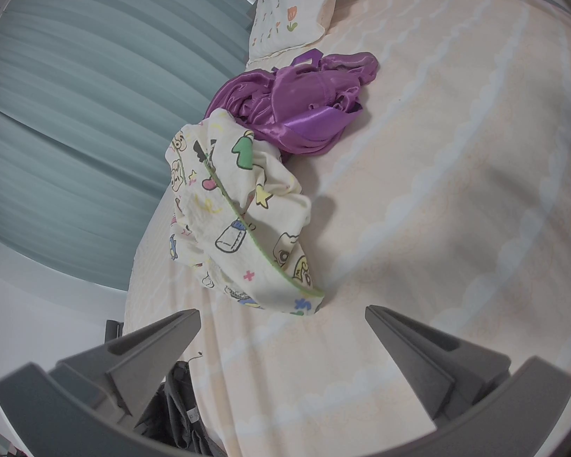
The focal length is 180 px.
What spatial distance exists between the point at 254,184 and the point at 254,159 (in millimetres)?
22

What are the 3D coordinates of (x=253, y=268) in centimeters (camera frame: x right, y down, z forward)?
(-2.2, 2.8, 12.2)

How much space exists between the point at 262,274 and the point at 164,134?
1480 mm

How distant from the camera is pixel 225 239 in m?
0.139

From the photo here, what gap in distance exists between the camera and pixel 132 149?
1.032 meters

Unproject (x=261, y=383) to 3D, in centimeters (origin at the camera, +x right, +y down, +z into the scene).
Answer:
(-2.1, 14.5, 14.0)

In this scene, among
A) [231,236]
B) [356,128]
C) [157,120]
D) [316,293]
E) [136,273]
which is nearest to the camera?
[316,293]

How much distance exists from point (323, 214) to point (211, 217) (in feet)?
0.335

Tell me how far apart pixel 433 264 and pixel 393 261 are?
27 millimetres

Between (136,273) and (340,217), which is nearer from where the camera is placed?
(340,217)

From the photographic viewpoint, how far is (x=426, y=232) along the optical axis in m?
0.104

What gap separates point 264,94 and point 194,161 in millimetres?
134

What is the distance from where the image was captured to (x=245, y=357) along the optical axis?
16.1cm

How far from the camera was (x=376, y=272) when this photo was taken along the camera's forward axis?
0.120 meters

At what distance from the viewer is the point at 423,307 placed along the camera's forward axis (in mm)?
92

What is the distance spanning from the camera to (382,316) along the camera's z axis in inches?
3.01

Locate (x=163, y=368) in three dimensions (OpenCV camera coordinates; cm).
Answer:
(-5.0, 5.9, 5.5)

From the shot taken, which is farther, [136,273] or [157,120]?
[157,120]

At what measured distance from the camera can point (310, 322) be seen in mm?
139

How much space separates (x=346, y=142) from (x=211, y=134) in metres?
0.140

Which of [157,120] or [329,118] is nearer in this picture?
[329,118]

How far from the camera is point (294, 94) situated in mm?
157

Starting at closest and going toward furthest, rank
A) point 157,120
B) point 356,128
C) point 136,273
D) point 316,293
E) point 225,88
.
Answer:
point 316,293 < point 356,128 < point 225,88 < point 136,273 < point 157,120
